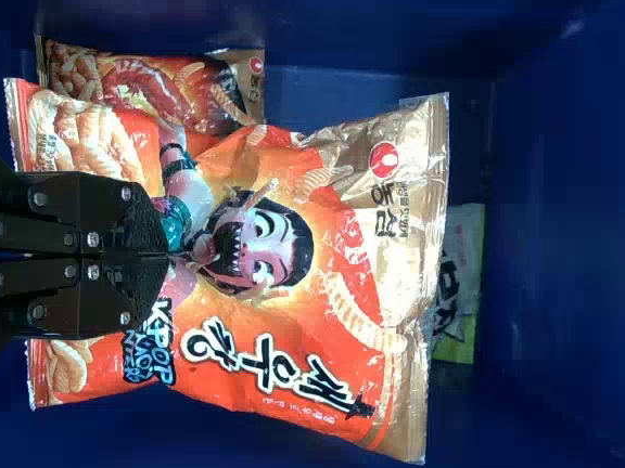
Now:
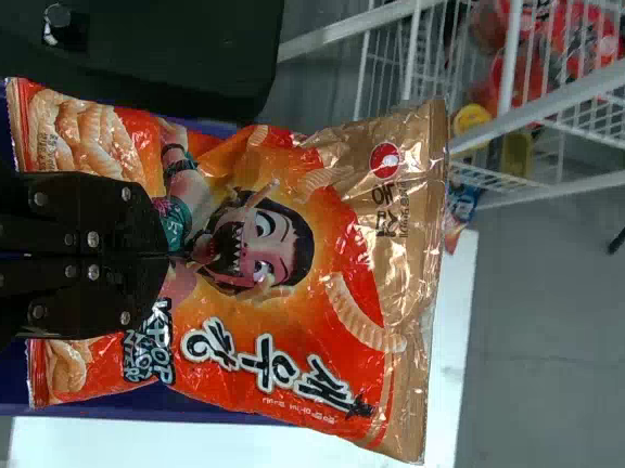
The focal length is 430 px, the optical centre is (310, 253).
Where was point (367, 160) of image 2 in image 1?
moved
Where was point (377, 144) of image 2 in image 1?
moved
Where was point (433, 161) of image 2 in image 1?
moved
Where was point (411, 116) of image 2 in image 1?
moved
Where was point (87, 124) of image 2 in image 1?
moved
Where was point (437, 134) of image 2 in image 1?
moved
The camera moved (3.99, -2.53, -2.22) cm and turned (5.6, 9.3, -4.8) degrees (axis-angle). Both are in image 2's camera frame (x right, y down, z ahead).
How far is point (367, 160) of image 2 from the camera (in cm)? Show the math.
Same point in image 1: it moved, so can't triangulate
Estimated depth ≈ 18.1 cm
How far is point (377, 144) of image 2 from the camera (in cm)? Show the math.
Same point in image 1: it moved, so can't triangulate
Estimated depth ≈ 18.1 cm
